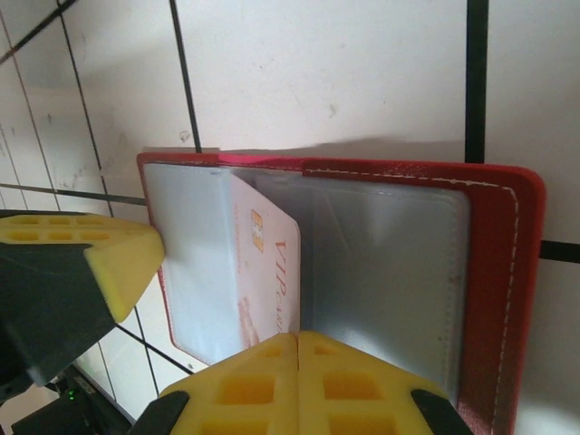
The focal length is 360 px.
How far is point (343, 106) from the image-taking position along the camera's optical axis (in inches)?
3.67

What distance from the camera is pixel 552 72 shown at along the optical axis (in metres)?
0.064

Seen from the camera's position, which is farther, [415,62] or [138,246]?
[138,246]

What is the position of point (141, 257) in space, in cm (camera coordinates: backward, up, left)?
(-15.3, -1.6, 6.3)

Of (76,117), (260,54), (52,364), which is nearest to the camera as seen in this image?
(260,54)

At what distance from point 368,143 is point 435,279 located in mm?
37

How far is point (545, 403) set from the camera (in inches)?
3.15

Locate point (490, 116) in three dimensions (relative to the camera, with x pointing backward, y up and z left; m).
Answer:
(-0.072, 0.021, -0.041)

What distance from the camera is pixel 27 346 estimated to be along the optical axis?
126mm

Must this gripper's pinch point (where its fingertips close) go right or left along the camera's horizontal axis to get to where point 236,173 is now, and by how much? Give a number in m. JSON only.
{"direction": "left", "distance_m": 0.020}

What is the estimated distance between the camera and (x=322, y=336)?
87 millimetres

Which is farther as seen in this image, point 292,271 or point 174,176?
point 174,176

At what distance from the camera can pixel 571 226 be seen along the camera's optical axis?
6.8 centimetres

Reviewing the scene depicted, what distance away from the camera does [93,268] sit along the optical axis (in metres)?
0.131

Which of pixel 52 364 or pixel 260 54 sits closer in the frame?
pixel 260 54

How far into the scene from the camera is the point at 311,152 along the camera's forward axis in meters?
0.104

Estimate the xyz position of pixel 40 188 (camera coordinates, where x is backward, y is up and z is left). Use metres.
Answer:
(-0.299, 0.027, 0.210)

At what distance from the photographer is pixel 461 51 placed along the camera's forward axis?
2.83 inches

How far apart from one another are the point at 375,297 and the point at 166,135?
111 mm

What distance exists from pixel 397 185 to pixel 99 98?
0.551 ft

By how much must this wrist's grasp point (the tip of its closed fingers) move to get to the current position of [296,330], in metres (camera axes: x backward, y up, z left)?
(-0.003, 0.005, 0.000)

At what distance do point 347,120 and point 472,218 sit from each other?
0.040 meters

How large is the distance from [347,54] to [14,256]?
121 mm

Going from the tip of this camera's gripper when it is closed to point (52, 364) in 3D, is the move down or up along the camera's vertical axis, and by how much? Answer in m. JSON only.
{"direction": "down", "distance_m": 0.019}

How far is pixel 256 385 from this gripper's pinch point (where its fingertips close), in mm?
25

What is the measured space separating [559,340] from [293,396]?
58mm

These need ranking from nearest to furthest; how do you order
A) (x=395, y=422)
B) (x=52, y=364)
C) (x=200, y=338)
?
(x=395, y=422) < (x=52, y=364) < (x=200, y=338)
